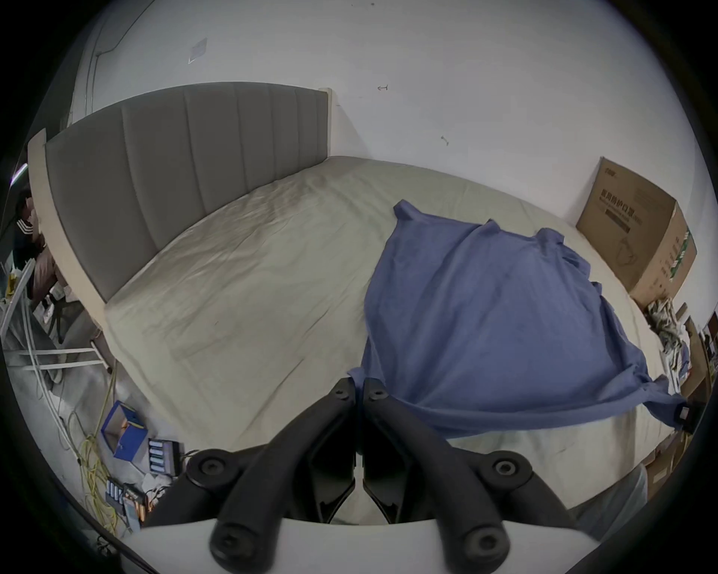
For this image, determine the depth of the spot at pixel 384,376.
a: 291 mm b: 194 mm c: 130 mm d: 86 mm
b
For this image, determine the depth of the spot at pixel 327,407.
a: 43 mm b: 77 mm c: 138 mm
b
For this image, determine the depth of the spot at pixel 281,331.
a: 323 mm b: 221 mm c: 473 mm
b
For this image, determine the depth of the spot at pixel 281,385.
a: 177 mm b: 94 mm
a
